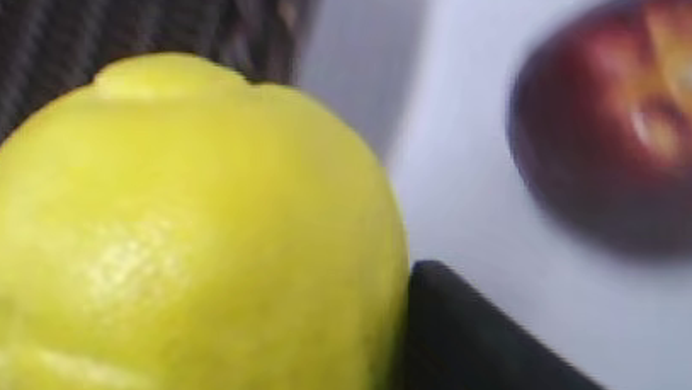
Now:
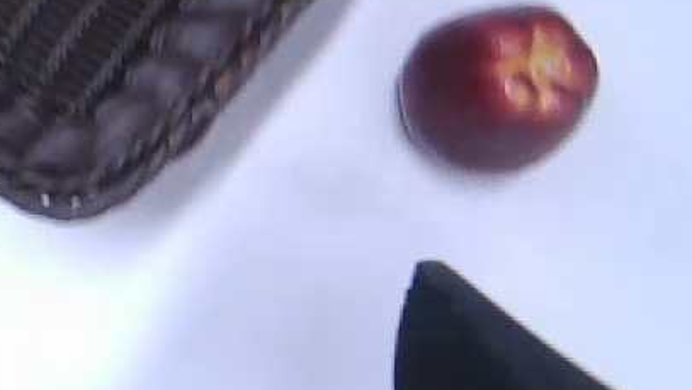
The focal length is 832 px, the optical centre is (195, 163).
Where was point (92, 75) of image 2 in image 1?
hidden
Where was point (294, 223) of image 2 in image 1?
hidden
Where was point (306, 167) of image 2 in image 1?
hidden
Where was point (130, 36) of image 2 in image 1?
hidden
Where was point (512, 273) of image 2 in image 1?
out of view
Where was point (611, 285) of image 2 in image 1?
out of view
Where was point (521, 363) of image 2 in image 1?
on the gripper
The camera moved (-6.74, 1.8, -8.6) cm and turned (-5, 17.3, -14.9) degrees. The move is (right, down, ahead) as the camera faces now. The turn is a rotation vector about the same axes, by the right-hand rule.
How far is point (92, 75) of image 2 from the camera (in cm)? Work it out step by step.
Same point in image 1: hidden, so can't triangulate
Depth: about 35.1 cm
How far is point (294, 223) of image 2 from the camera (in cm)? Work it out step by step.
Same point in image 1: hidden, so can't triangulate
Depth: about 36.9 cm
